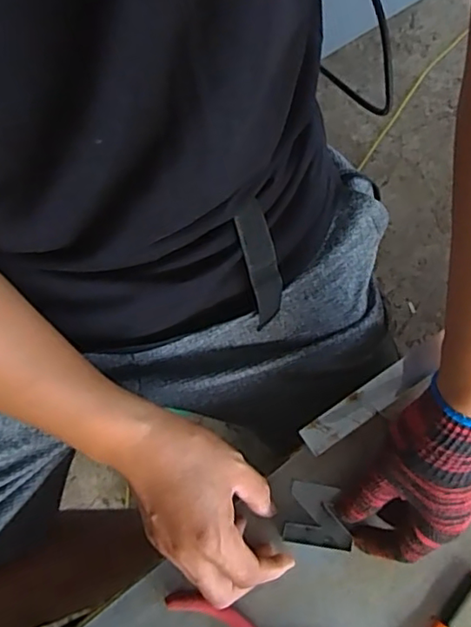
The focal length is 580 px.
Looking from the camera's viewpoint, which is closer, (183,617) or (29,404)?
(29,404)

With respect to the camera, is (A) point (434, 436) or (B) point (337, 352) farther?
(B) point (337, 352)

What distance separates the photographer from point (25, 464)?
520mm

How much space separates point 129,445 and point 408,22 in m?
1.424

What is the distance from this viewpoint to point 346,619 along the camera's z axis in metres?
0.449

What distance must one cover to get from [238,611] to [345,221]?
0.318 meters

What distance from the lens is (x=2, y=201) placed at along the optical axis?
33.9cm

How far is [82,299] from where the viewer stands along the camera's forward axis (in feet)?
1.401

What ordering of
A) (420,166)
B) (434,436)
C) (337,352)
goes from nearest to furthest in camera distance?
(434,436) < (337,352) < (420,166)

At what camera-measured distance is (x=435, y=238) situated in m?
1.306

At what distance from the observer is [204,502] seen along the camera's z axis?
0.401 meters

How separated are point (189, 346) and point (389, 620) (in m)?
0.268

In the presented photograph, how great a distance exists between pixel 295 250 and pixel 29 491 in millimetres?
316

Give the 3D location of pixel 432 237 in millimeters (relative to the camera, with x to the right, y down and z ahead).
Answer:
(460, -177, 1309)

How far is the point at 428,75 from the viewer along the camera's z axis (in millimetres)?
1415

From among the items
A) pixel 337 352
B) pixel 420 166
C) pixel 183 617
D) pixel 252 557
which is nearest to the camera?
pixel 252 557

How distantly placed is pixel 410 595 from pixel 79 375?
304mm

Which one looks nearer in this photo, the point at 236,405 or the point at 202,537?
the point at 202,537

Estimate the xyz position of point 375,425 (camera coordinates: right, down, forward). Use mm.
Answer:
(119, 95, 480)

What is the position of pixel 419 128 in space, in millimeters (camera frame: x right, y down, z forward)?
(456, -459, 1391)

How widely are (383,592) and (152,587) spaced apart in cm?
18.2

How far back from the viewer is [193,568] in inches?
16.34

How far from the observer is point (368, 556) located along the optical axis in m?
0.458
